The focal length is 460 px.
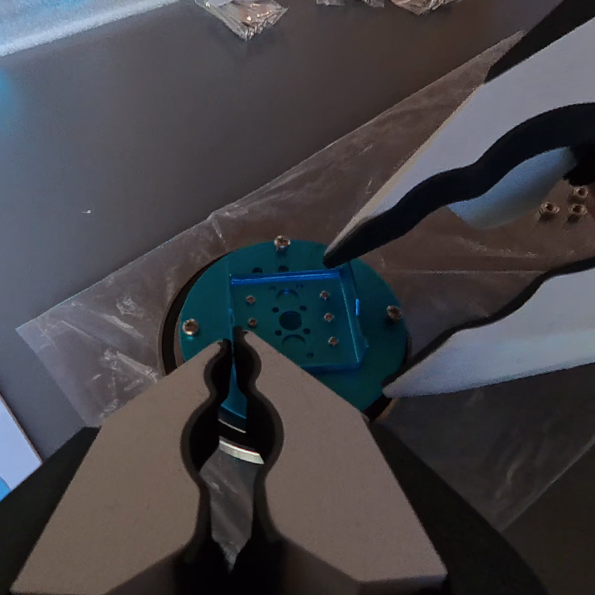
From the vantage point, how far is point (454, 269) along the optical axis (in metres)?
0.217

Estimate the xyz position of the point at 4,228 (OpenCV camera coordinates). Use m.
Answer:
(-0.141, -0.031, 0.211)

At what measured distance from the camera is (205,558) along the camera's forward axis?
13.8 centimetres

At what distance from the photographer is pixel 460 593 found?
0.201 feet

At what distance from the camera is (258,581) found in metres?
0.136

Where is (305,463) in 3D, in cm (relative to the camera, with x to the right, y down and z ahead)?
(0.1, 3.2, 8.3)

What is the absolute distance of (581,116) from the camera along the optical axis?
0.465ft

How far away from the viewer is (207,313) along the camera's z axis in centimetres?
16.7

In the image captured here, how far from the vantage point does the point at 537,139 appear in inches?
5.87

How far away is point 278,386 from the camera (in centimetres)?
10.6

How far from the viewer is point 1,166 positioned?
9.12 inches
